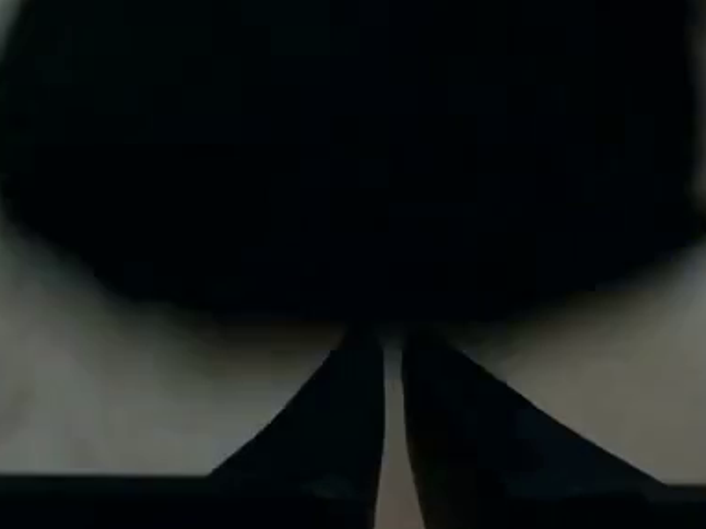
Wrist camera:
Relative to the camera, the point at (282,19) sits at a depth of 189 mm.
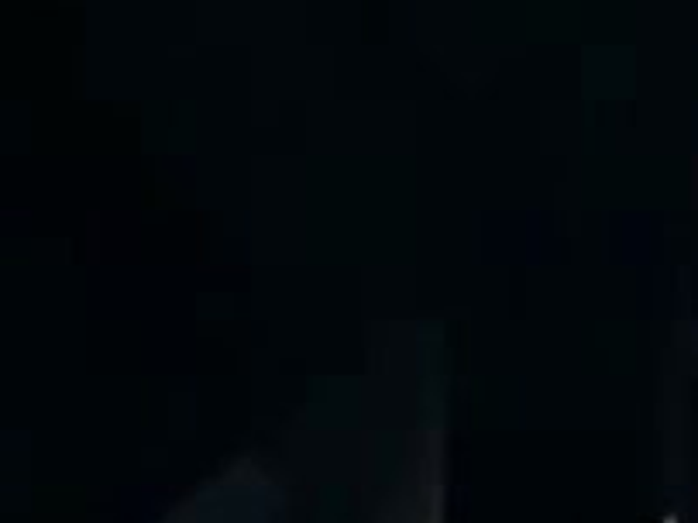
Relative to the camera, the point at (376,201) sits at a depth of 252 mm.
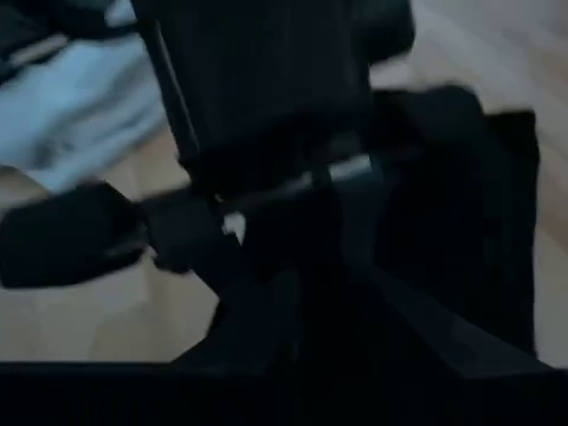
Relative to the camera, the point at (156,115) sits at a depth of 399 mm.
